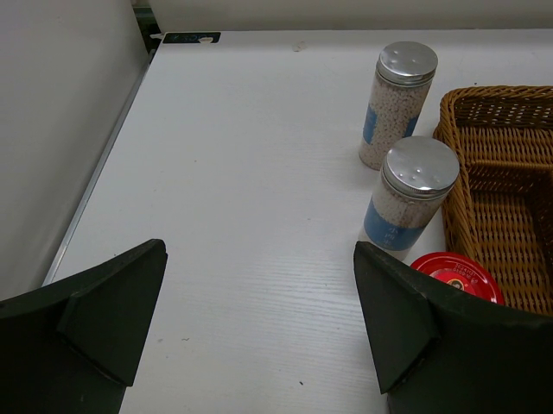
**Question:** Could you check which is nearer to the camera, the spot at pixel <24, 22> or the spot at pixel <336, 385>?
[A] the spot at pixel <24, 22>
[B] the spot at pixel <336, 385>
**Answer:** B

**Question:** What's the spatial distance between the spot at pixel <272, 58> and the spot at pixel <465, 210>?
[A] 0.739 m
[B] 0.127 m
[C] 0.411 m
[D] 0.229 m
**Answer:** C

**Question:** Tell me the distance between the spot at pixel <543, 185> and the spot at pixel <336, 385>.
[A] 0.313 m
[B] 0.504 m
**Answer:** A

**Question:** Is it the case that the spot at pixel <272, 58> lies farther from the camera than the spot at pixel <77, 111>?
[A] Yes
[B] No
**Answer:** A

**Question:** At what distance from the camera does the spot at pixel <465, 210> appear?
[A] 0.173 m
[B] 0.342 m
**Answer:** B

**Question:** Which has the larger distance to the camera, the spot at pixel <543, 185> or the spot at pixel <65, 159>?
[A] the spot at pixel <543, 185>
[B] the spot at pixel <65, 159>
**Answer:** B

